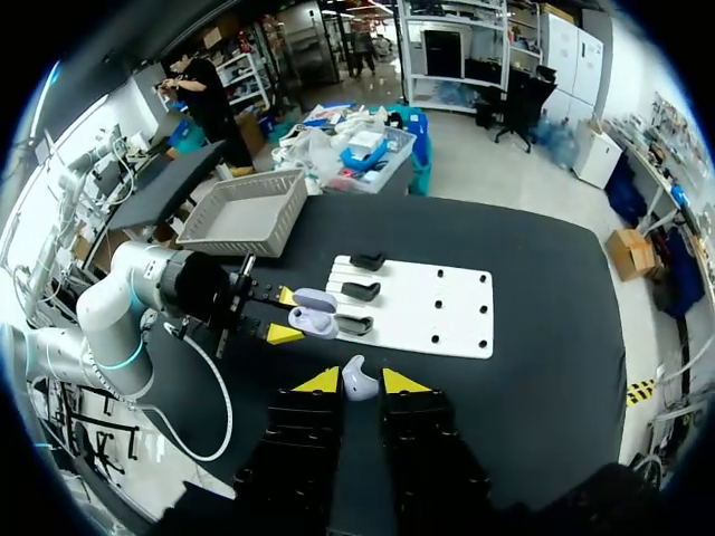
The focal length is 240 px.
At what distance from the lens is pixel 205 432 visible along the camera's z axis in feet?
1.044

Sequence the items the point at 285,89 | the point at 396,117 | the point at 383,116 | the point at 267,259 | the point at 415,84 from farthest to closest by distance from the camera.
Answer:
1. the point at 285,89
2. the point at 415,84
3. the point at 396,117
4. the point at 383,116
5. the point at 267,259

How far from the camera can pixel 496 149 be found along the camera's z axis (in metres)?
1.879

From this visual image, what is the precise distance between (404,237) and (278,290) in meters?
0.304

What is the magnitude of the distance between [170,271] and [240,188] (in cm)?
52.9

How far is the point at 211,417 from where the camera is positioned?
336 millimetres

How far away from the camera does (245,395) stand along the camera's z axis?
0.355m

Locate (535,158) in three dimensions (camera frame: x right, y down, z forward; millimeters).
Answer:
(1862, -1319, 1769)

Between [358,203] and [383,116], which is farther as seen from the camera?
[383,116]

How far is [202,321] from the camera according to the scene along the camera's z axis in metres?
0.219

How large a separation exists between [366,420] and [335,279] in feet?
0.835

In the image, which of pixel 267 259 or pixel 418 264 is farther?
pixel 267 259

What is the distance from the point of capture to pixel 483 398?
0.988 feet

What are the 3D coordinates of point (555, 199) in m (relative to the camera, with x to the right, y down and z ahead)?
(1.690, -0.710, 1.454)

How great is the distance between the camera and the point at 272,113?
2551 mm

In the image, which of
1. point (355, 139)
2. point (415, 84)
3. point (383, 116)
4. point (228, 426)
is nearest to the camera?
point (228, 426)

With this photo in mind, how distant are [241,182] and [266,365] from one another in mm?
526

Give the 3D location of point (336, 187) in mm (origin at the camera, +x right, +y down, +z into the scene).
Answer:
(-90, -327, 776)

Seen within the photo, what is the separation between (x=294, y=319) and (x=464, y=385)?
274 mm

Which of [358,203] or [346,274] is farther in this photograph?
[358,203]

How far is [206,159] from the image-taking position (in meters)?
1.018

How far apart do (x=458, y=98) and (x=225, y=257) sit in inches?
124.51

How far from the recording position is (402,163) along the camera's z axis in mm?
812
